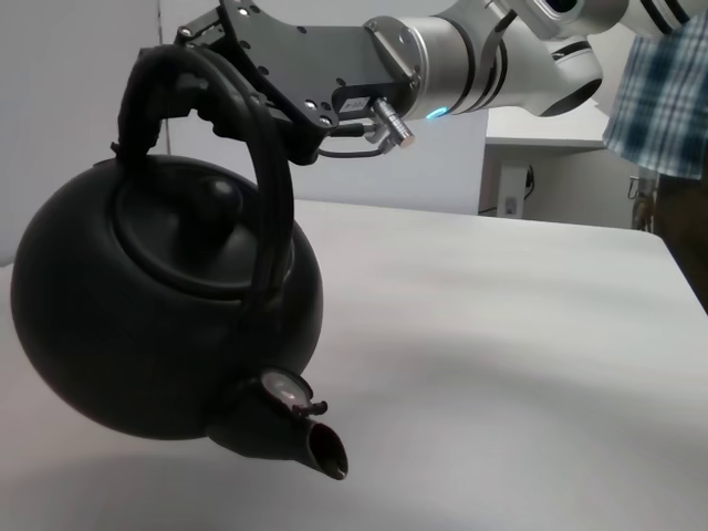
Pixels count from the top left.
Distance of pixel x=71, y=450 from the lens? I'd estimate 0.361 m.
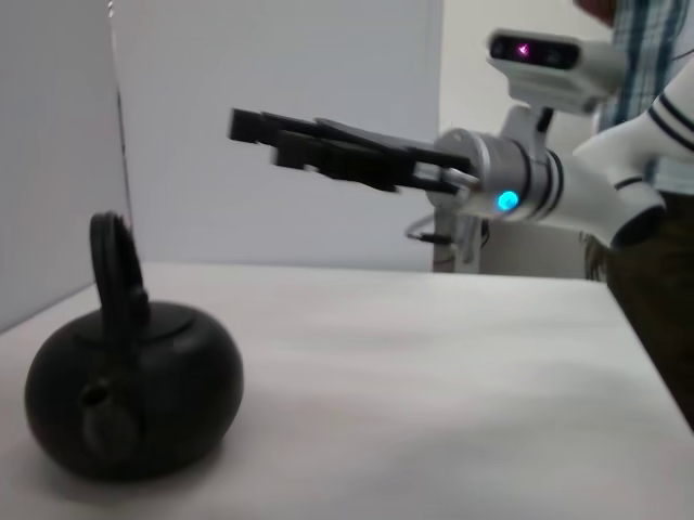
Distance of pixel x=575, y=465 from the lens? I'd estimate 0.420 m.
